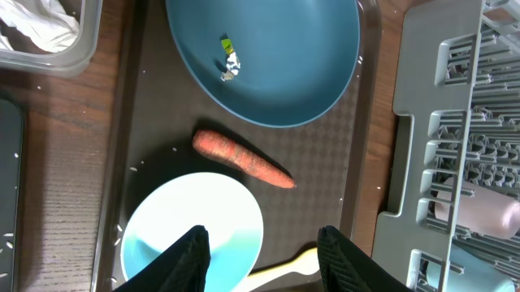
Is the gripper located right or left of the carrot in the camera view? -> right
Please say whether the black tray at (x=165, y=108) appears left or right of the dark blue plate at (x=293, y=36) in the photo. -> left
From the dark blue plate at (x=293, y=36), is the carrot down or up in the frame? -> down
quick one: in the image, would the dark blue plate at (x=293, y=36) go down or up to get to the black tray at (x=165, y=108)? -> down
